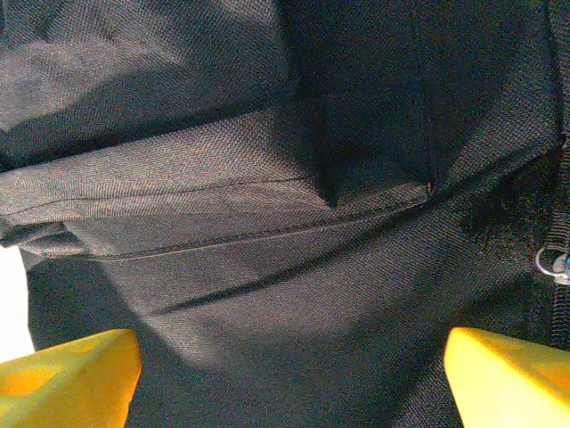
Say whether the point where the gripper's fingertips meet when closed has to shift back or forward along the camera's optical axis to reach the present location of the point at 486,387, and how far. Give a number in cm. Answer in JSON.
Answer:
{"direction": "back", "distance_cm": 1.8}

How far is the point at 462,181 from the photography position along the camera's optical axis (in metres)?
0.130

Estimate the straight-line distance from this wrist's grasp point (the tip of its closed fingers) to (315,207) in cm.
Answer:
6.0

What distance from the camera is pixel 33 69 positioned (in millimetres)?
151

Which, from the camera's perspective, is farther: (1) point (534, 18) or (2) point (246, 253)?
(2) point (246, 253)

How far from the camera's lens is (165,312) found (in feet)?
0.606

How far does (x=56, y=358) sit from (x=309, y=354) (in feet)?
0.361

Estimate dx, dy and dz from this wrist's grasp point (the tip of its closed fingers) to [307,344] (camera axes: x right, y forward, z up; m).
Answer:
(0.008, 0.067, -0.024)

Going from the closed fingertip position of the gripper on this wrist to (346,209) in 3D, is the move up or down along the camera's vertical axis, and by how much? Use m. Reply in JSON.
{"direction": "up", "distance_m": 0.038}

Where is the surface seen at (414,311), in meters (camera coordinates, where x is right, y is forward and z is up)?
(0.053, 0.143, -0.039)

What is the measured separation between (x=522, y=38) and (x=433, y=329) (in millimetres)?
113

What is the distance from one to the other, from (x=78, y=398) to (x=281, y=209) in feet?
0.305

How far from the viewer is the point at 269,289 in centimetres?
16.5

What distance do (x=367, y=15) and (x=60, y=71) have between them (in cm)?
13.0

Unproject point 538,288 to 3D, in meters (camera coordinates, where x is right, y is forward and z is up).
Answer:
(0.095, 0.129, -0.027)

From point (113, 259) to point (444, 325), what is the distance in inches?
6.68

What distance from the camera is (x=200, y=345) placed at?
0.179 metres

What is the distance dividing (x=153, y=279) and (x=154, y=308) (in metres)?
0.016

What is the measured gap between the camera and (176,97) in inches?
5.55

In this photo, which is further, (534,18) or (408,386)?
(408,386)

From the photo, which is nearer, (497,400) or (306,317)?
(497,400)

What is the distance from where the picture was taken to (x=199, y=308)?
0.178 m

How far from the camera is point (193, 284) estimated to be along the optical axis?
0.178 metres

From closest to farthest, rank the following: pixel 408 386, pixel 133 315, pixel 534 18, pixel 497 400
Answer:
pixel 497 400
pixel 534 18
pixel 408 386
pixel 133 315

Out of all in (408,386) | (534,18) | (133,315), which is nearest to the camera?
(534,18)

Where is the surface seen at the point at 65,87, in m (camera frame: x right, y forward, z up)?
(-0.098, 0.152, 0.057)

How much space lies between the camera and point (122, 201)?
0.156 metres
